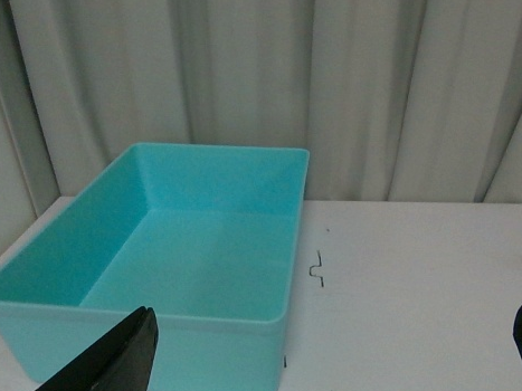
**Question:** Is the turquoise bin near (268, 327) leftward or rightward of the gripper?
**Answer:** Left

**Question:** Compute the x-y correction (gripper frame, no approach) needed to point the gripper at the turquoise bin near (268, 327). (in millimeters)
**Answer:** Left: 23 mm, down: 151 mm

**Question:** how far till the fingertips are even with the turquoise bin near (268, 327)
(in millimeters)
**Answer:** 151 mm

